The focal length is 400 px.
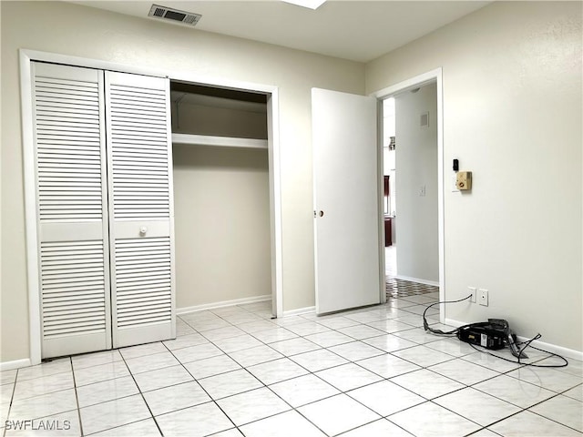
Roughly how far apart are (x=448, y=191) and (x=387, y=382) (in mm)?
1805

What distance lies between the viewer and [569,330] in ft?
8.61

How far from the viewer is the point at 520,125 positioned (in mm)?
2865

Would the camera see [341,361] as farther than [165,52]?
No

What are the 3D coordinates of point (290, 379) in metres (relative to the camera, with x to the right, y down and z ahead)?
(-0.01, 0.98, 2.41)

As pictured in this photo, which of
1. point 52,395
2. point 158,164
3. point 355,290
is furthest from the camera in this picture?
point 355,290

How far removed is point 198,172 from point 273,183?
95 centimetres

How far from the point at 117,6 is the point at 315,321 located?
10.1ft

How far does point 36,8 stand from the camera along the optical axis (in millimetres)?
2783

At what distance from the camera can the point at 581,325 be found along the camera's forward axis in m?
2.56

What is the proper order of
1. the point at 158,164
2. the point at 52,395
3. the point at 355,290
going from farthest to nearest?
the point at 355,290
the point at 158,164
the point at 52,395

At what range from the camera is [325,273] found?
3.84 m

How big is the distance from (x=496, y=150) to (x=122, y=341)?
3.24 metres

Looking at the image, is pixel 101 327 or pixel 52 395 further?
pixel 101 327

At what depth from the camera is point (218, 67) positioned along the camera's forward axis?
350 centimetres

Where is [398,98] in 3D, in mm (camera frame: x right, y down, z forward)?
(1514, -1694, 5590)

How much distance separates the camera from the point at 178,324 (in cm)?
370

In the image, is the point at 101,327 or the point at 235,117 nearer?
the point at 101,327

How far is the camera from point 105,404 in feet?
7.04

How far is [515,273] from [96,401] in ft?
9.53

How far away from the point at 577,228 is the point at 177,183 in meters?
3.45

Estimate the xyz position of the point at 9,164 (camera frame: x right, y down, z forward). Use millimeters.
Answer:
(-1929, -371, 2705)

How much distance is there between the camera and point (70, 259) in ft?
9.49
